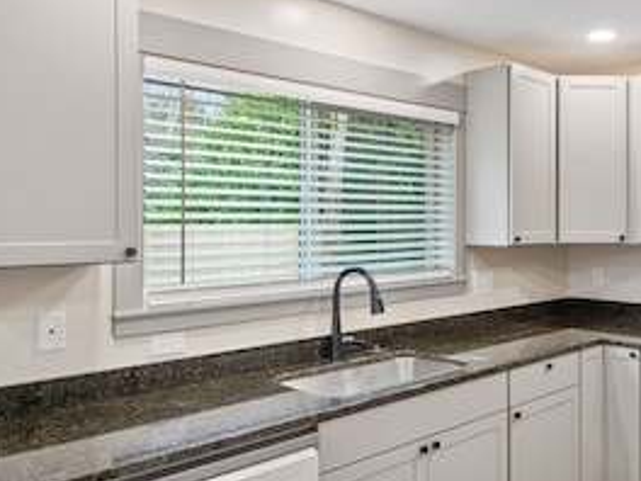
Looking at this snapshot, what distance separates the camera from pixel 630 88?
127 inches

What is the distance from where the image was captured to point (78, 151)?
2065mm

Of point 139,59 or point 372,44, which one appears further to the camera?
point 372,44

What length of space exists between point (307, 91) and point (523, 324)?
1825 mm

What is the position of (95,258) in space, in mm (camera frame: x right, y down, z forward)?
(-601, 47, 2093)

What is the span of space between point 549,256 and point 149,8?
2541 millimetres

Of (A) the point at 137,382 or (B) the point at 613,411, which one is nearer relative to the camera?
(A) the point at 137,382

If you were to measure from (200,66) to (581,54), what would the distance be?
87.4 inches

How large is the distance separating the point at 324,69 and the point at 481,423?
5.32 feet

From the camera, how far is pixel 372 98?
299 cm

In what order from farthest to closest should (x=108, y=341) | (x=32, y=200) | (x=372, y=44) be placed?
(x=372, y=44) → (x=108, y=341) → (x=32, y=200)

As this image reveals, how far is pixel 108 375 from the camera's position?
2412mm

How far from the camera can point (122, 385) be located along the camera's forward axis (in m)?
2.43

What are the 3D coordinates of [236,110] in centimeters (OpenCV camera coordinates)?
(-29, -51, 267)

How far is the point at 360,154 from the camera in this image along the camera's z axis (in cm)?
304

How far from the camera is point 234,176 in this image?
8.80ft

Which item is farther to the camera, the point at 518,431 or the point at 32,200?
the point at 518,431

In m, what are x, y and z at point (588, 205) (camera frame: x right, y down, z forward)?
(1.46, -0.19, 3.27)

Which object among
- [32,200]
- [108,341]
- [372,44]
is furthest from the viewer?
[372,44]

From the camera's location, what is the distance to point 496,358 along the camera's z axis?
8.94 feet

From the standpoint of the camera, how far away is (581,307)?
12.5ft

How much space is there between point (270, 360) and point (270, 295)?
0.26 meters

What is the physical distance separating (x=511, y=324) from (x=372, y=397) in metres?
1.60
